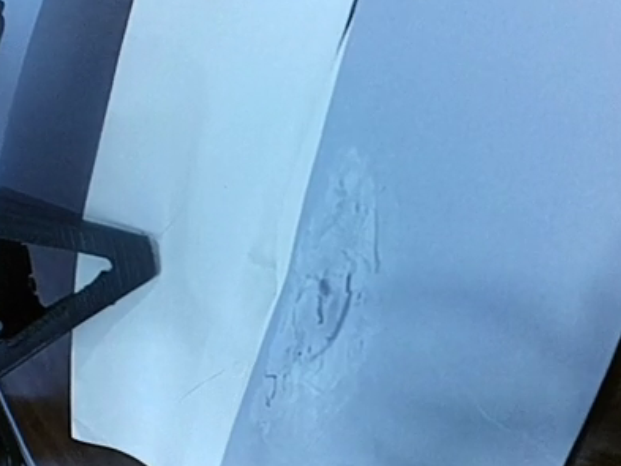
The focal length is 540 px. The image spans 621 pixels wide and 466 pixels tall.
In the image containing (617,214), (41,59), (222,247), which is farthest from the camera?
(41,59)

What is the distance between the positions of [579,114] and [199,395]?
0.142m

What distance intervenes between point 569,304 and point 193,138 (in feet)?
0.433

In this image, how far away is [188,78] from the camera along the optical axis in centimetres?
18.0

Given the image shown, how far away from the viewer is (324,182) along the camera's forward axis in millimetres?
143

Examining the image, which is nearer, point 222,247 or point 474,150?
point 474,150

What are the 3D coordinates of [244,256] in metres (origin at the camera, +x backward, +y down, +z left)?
(-0.161, 0.007, 0.020)

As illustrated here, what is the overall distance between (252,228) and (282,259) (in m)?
0.016

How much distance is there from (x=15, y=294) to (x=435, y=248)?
157 mm

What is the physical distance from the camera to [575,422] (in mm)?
87

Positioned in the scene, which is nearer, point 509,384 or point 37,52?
point 509,384

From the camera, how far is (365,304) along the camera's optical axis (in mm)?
128

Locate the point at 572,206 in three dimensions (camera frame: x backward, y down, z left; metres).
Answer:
(-0.094, -0.005, -0.050)

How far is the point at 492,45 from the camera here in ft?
0.367

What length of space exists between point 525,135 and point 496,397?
5.5 centimetres

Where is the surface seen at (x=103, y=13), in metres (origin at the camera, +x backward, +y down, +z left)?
(-0.324, -0.145, 0.143)

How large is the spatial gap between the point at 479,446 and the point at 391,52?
0.098 meters

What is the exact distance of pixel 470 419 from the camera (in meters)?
0.103

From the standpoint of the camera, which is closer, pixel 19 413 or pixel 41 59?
pixel 19 413

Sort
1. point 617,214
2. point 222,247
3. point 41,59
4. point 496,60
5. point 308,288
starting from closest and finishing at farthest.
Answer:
1. point 617,214
2. point 496,60
3. point 308,288
4. point 222,247
5. point 41,59

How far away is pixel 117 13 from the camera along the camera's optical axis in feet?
0.986

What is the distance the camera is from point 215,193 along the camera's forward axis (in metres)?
0.172

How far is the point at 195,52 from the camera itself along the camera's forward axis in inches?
7.04
